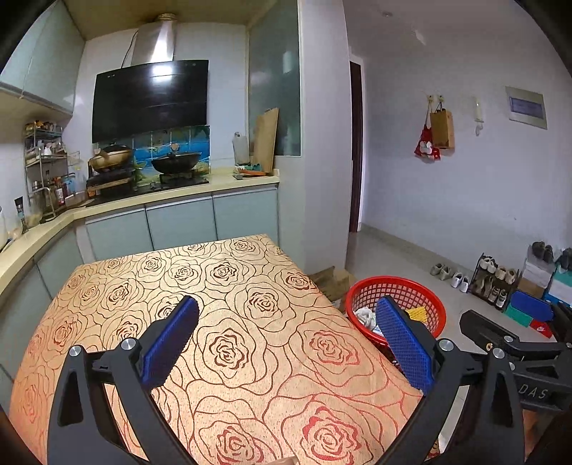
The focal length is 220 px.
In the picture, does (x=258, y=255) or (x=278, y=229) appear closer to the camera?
(x=258, y=255)

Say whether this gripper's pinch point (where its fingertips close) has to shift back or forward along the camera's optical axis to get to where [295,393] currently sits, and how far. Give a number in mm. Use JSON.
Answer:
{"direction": "forward", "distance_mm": 87}

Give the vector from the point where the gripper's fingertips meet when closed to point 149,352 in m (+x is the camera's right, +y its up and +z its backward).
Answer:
(-0.050, -0.007, 0.069)

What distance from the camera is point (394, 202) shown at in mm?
2129

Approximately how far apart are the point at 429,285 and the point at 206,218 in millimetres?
1697

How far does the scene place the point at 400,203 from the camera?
205.8 centimetres

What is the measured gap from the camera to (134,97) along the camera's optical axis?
38.47 inches

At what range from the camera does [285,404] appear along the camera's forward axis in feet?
0.667

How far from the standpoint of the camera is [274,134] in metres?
1.147

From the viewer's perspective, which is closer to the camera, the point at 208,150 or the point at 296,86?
the point at 296,86

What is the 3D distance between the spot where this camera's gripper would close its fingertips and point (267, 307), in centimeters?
26.3

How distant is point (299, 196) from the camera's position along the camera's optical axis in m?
1.102

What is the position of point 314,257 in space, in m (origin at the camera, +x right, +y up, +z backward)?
(0.159, -0.107, -1.223)

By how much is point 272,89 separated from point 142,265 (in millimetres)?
1211

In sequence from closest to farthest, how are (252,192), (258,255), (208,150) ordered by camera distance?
(258,255)
(252,192)
(208,150)

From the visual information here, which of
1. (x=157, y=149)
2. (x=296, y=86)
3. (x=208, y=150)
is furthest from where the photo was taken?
(x=208, y=150)

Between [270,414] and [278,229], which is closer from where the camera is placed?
[270,414]

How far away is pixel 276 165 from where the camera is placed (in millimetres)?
1230

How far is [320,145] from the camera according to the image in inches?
39.32

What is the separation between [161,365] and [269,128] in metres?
1.319

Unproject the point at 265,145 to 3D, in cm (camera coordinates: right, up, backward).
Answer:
(-12.2, 55.3, -123.8)

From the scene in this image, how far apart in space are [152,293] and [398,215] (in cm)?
230.3

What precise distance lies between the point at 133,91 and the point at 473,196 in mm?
2688

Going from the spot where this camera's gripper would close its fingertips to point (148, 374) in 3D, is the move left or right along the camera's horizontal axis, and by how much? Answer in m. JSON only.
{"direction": "left", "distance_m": 0.047}

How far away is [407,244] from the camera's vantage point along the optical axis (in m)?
2.052

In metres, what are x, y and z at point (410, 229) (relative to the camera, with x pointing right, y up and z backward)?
(1.280, 0.090, -2.015)

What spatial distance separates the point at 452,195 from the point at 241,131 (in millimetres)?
1875
